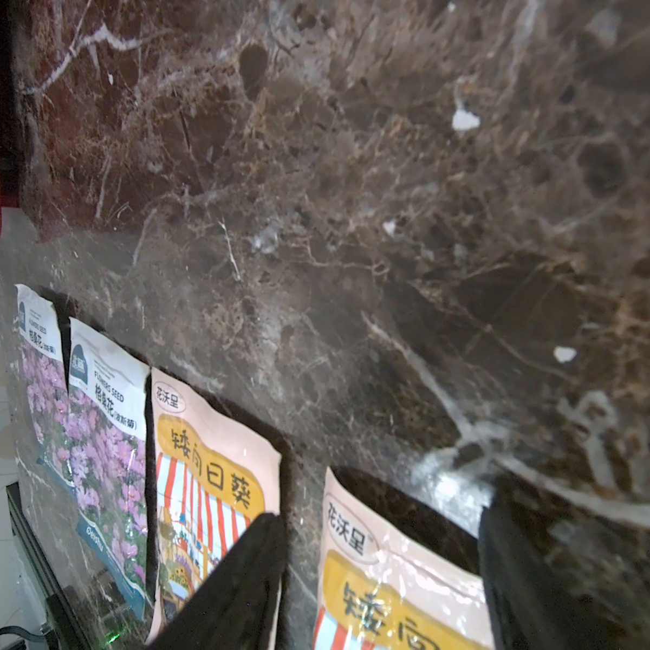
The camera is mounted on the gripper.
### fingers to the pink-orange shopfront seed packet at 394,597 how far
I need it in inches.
1.3

